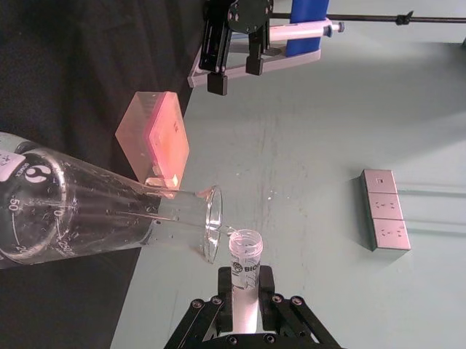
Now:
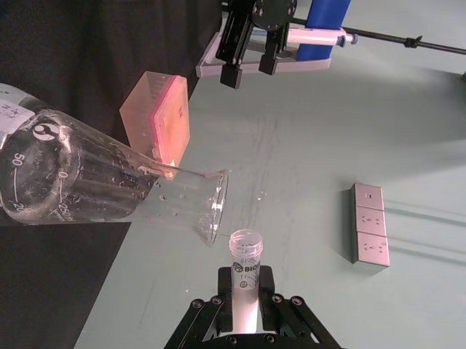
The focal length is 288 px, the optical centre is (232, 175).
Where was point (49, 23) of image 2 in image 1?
[33, 65]
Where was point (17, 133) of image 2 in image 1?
[10, 179]
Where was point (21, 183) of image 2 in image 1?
[20, 227]
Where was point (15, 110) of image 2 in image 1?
[6, 157]
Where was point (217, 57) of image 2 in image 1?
[200, 67]
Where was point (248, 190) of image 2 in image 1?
[257, 191]
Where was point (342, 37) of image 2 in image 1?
[328, 27]
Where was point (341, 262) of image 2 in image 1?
[360, 252]
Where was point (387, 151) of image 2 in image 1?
[393, 132]
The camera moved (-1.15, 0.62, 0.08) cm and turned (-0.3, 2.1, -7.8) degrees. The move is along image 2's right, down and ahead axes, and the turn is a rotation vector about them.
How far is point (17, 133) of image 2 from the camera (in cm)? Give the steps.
In image 1: (10, 179)
Lens distortion: small
Without the rotation = (10, 179) rotated by (0.3, -2.1, 7.8) degrees = (-6, 146)
Parallax in x = -6 - 17 = -23 px
Pixels from centre = -6 - 232 = -238 px
Depth = (focal length × move right - pixels from centre × move ahead) / parallax = (288 × (-1.15) - (-238) × 0.08) / (-23) = (-331.2 - (-19.04)) / (-23) = -312.16 / (-23) = 13.6 cm
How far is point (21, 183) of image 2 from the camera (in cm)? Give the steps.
In image 1: (20, 227)
Lens distortion: small
Without the rotation = (20, 227) rotated by (0.3, -2.1, 7.8) degrees = (-2, 196)
Parallax in x = -2 - 21 = -23 px
Pixels from centre = -2 - 232 = -234 px
Depth = (focal length × move right - pixels from centre × move ahead) / parallax = (288 × (-1.15) - (-234) × 0.08) / (-23) = (-331.2 - (-18.72)) / (-23) = -312.48 / (-23) = 13.6 cm
